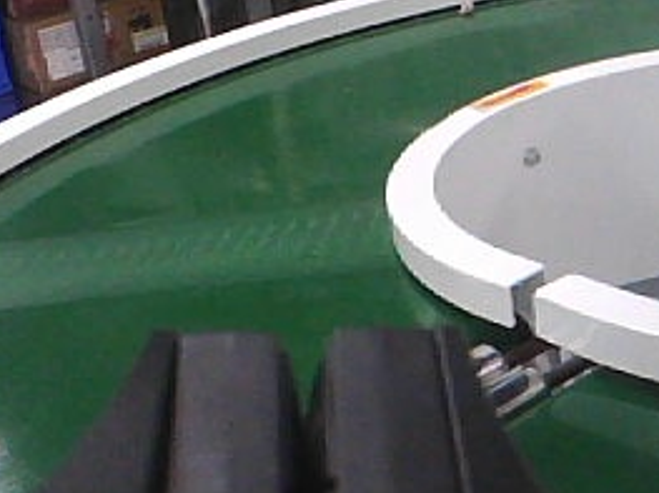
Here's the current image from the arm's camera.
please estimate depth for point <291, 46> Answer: 163.3 centimeters
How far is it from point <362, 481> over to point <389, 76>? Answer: 137.8 centimeters
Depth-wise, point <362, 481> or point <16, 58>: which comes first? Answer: Point <362, 481>
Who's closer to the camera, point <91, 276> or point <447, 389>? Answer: Point <447, 389>
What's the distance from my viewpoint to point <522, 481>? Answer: 9.9 centimeters
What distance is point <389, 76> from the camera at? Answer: 145.5 centimeters
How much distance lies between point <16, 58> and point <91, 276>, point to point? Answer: 220.9 centimeters
